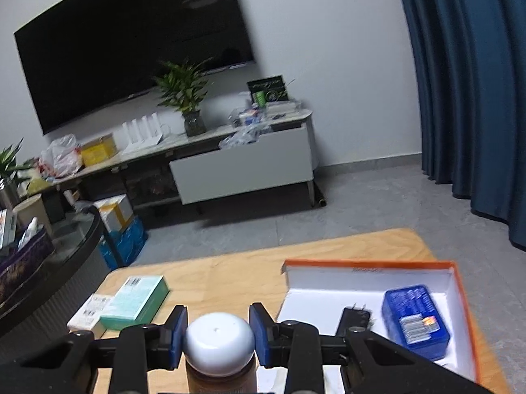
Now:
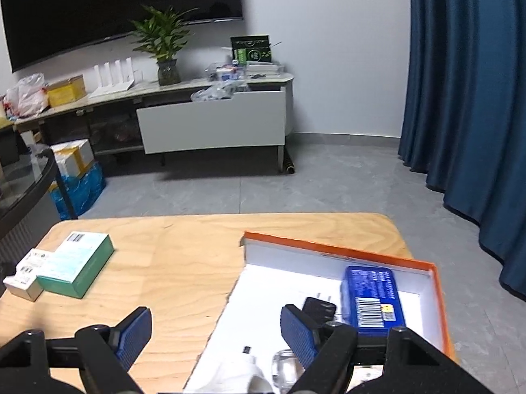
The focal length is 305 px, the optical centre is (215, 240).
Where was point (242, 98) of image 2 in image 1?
[267, 140]
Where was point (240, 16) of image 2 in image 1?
[252, 60]
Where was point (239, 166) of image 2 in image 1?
[273, 206]
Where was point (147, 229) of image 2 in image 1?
[197, 269]
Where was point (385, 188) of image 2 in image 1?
[414, 205]
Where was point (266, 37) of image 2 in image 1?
[279, 77]
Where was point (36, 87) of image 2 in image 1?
[69, 147]
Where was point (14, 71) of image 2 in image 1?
[45, 133]
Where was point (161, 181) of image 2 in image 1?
[200, 229]
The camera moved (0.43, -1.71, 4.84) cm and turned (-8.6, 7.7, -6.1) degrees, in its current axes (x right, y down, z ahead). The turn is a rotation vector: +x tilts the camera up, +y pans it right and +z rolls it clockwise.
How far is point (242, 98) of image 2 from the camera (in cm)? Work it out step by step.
Match in image 1: (267, 140)
Lens distortion: too large to triangulate
Depth by eye ≈ 108.7 cm
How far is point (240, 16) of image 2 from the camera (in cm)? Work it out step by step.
Match in image 1: (252, 60)
Lens distortion: too large to triangulate
Depth by eye ≈ 118.4 cm
